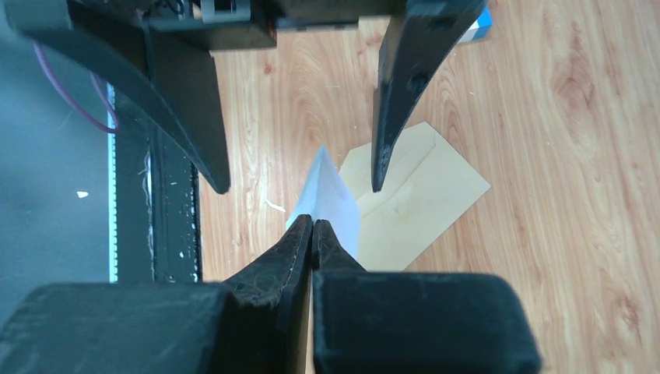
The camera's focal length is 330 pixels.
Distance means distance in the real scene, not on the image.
[request] dist point (415, 31) to point (258, 31)?
[reply] Approximately 7.5 cm
[request] Estimate the camera's range to point (87, 139).
[reply] Approximately 51.2 cm
[request] For this image, is the camera closer to point (115, 95) or not, when compared with point (258, 31)?
[reply] Nope
[request] Who is nearer to the camera, point (415, 31) or point (342, 114)?
[reply] Point (415, 31)
[request] Estimate depth: point (100, 163).
[reply] Approximately 50.4 cm
